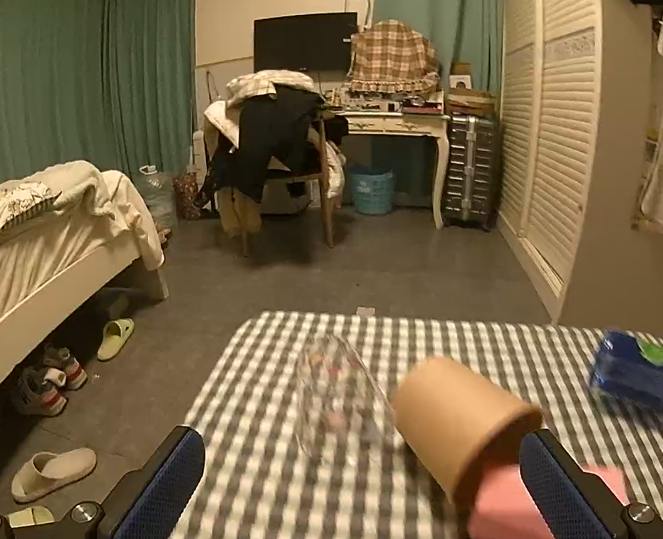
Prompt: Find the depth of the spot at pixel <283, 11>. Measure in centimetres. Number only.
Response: 237

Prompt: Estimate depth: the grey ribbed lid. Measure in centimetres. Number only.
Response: not found

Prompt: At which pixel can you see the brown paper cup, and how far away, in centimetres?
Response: <462, 425>, 21 cm

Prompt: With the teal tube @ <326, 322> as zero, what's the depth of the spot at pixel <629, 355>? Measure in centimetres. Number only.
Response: no teal tube in this image

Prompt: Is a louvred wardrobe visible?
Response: yes

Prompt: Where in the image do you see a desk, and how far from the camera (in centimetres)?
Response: <400, 123>, 215 cm

